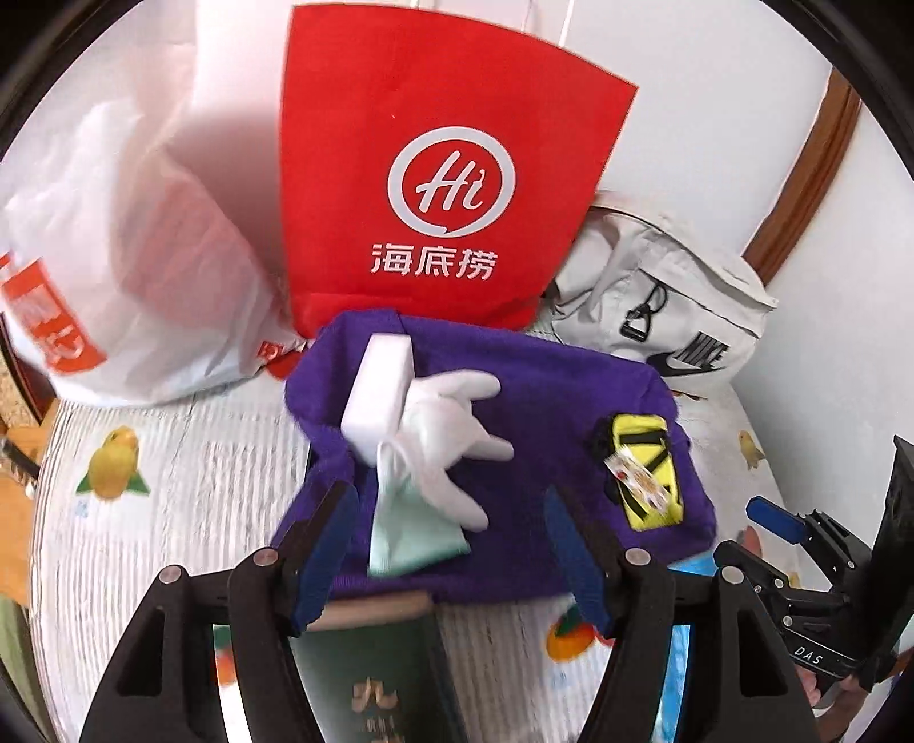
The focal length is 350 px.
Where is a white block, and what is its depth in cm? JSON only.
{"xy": [372, 411], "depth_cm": 20.9}
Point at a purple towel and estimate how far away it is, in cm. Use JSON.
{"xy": [557, 390], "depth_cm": 32.5}
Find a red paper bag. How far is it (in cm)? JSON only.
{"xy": [445, 148], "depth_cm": 17.9}
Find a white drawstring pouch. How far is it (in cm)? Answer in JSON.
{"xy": [639, 292], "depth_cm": 29.5}
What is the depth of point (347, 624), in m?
0.132
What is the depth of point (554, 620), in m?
0.209
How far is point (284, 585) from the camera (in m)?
0.066
